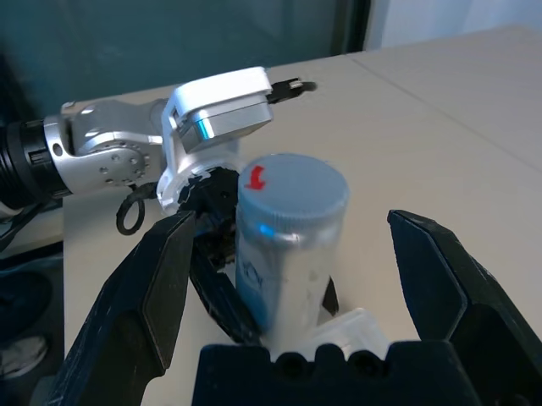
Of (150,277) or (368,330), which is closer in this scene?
(150,277)

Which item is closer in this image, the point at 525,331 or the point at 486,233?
the point at 525,331

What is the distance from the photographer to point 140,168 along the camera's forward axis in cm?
27.6

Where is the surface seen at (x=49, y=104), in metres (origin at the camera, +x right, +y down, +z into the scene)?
(-0.538, -0.247, 0.851)

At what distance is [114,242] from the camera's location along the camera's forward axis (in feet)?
1.235

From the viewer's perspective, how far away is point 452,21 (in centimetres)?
100.7

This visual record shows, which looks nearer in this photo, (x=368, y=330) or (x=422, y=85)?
(x=368, y=330)

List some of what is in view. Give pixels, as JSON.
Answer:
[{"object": "round grey ribbed cap", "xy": [292, 193]}]

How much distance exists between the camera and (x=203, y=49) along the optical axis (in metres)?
0.950

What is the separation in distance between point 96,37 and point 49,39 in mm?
100

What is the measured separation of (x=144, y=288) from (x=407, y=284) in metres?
0.079

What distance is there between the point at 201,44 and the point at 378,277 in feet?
2.756

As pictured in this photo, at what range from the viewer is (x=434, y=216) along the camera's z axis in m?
0.413

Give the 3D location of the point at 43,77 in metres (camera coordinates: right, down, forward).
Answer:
(-0.527, -0.301, 0.810)

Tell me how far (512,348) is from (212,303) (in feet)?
0.479

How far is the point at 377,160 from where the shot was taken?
504 millimetres

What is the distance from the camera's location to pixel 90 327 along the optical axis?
73mm

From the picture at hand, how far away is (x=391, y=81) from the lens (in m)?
0.737
